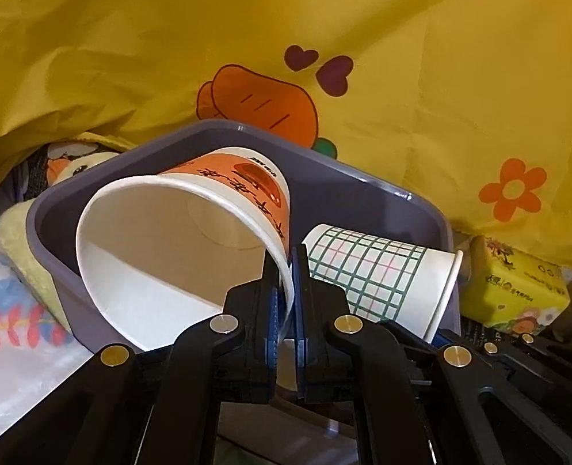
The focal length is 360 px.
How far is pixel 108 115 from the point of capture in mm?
426

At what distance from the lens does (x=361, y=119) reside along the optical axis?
385mm

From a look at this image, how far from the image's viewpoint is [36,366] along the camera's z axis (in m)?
0.160

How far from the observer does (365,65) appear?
0.346 meters

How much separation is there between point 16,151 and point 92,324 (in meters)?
0.347

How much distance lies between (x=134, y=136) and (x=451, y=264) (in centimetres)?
45.7

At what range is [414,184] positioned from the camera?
40.3 cm

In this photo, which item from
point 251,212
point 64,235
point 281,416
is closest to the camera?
point 251,212

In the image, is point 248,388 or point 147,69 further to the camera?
point 147,69

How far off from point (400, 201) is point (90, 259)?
10.09 inches

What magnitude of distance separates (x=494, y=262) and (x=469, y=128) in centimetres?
15.5

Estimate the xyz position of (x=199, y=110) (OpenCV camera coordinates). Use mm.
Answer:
(-109, -149, 408)

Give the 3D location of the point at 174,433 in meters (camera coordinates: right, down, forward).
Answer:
(-0.019, 0.036, 0.052)

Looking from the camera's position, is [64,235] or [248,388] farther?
[64,235]

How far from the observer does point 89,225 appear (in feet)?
0.349

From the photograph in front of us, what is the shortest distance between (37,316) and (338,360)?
0.203m

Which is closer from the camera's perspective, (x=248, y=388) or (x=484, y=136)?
(x=248, y=388)

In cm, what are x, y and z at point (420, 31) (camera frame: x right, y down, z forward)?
(14.1, -20.1, 29.7)

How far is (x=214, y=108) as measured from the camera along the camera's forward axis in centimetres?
40.2

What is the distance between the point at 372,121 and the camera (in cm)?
38.2

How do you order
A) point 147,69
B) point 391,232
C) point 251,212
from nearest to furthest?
point 251,212, point 391,232, point 147,69

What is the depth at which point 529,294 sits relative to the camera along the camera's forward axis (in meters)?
0.341

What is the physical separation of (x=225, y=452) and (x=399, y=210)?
23.9cm
